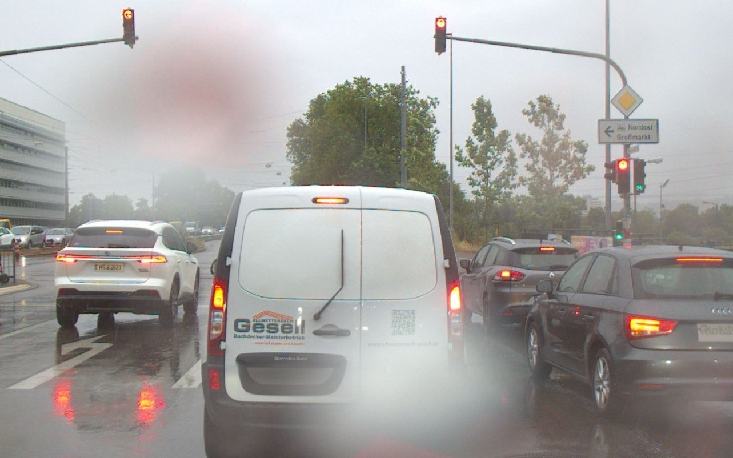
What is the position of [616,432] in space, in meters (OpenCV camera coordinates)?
(1.98, 1.53, 7.31)

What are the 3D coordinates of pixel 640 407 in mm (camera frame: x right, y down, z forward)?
(2190, 1364, 7398)

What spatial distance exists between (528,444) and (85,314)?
32.5 ft

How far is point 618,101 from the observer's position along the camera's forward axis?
23.3 meters

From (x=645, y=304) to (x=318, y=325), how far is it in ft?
10.0

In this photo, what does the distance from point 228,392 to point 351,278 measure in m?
1.00

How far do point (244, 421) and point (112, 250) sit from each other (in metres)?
9.03

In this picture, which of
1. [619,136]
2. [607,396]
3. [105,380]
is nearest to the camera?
[607,396]

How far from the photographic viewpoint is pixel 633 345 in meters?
7.36

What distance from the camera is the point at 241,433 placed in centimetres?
563

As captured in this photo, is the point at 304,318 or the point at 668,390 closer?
the point at 304,318

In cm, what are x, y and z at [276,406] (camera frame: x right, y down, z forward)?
(-55, 104, 566)

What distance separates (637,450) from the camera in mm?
7268

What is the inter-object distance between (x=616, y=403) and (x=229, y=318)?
3.36 meters

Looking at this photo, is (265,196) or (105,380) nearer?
(265,196)

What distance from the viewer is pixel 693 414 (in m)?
7.24

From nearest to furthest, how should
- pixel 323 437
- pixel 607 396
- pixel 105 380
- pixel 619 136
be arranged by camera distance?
pixel 323 437
pixel 607 396
pixel 105 380
pixel 619 136

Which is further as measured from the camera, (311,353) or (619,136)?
(619,136)

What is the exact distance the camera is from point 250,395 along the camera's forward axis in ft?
18.7

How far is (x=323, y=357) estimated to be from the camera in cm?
572

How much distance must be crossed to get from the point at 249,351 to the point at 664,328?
3644mm

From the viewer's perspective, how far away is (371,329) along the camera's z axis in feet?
18.9

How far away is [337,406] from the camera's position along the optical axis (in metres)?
5.66
